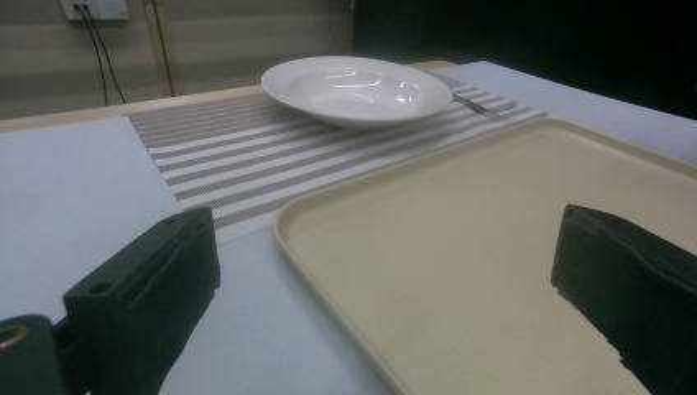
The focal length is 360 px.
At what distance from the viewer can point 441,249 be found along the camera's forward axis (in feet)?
0.76

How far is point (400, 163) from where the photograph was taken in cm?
32.5

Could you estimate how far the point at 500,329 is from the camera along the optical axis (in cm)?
18.3

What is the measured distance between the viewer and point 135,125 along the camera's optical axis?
1.143ft

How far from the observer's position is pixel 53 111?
1156 millimetres

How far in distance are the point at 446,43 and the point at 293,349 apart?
117.3cm

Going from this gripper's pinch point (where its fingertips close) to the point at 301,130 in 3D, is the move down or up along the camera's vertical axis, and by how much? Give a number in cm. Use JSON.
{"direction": "up", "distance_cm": 7.4}

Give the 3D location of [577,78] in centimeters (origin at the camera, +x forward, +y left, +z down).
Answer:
(76.1, -49.8, -25.5)

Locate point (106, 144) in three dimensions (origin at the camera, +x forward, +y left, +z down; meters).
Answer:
(0.316, 0.215, -0.047)

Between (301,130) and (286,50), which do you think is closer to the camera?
(301,130)

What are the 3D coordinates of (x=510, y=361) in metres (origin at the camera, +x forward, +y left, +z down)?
(0.169, -0.078, 0.079)

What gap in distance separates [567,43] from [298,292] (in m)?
0.86

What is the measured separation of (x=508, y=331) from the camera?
0.18 meters

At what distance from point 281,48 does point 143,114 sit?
4.347ft

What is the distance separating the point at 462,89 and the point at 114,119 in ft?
1.46

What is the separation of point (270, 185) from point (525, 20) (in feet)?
2.87

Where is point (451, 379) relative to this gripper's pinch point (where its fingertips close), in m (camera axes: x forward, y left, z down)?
(0.047, -0.036, 0.075)

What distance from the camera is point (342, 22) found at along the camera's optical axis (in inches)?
66.12

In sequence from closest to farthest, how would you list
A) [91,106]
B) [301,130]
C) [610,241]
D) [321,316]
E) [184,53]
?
[610,241]
[321,316]
[301,130]
[91,106]
[184,53]

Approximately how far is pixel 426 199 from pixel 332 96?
0.22 meters

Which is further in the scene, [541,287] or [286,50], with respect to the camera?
[286,50]

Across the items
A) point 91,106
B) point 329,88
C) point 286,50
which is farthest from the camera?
point 286,50

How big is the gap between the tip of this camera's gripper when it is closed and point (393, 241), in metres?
0.12

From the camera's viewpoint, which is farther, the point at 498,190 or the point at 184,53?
the point at 184,53

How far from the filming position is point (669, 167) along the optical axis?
345 mm

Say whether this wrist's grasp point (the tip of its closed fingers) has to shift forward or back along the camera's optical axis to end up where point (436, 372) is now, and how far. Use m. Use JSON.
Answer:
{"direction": "forward", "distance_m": 0.049}

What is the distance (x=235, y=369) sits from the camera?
158mm
